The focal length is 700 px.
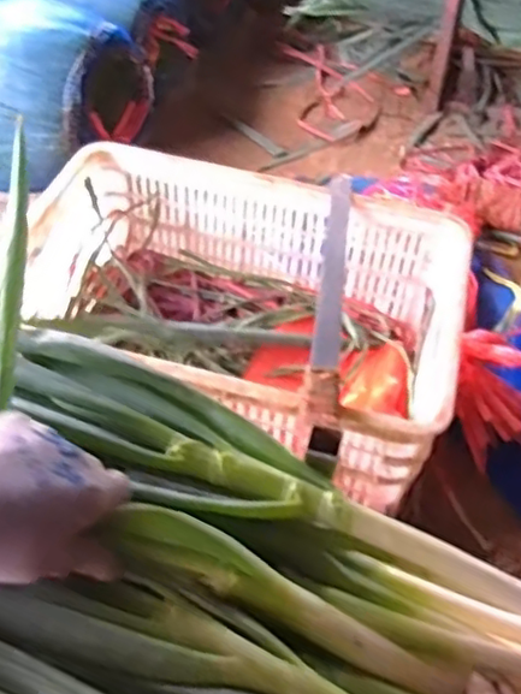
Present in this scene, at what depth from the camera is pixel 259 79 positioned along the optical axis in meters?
1.59

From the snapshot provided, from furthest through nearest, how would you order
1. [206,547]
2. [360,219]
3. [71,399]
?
[360,219] → [71,399] → [206,547]

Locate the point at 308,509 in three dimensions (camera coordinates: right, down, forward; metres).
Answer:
(0.033, 0.112, 0.486)

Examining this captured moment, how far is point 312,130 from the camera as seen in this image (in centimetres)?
151.0

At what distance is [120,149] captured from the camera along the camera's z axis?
917 mm

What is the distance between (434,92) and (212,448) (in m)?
1.32

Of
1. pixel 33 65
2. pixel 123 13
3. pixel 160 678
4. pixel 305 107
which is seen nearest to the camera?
pixel 160 678

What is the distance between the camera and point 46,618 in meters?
0.37

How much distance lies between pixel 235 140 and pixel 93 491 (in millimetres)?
1204

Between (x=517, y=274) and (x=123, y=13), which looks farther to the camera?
(x=123, y=13)

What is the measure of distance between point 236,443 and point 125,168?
1.804ft

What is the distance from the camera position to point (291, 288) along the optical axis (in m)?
0.99

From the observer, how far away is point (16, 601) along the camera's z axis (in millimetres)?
371

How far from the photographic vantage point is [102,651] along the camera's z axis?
14.75 inches

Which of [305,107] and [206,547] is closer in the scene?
[206,547]

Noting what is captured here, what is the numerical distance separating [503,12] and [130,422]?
1312 millimetres

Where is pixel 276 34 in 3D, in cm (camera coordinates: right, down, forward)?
(3.7, -74.4, 167.7)

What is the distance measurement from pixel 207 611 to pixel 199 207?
2.112 feet

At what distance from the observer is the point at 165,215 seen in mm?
980

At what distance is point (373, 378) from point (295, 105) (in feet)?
2.86

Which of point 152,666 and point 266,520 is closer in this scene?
point 152,666

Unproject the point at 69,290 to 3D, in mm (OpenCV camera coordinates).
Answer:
(-254, -75, 939)

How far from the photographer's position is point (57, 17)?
1.18 metres
